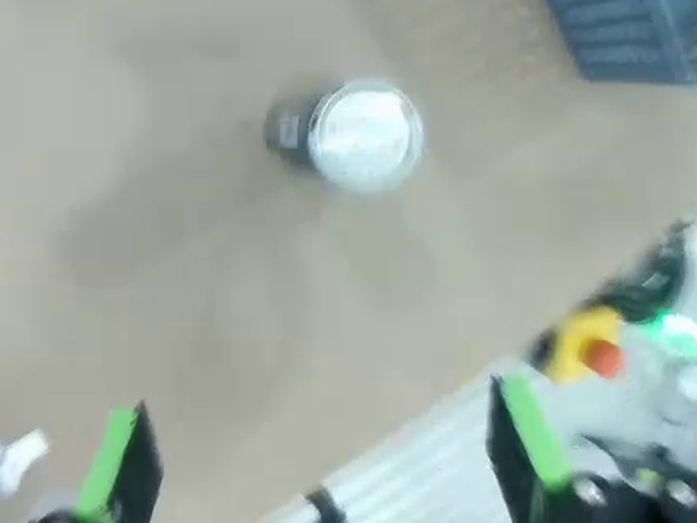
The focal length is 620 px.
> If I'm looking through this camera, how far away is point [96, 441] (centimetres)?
41.6 centimetres.
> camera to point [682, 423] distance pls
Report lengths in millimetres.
801 millimetres.
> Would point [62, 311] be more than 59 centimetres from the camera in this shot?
No.
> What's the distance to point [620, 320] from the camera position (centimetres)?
70.6 centimetres.
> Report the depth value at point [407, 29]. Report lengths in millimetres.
423 millimetres.
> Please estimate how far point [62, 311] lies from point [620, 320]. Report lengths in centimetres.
61.7 centimetres.
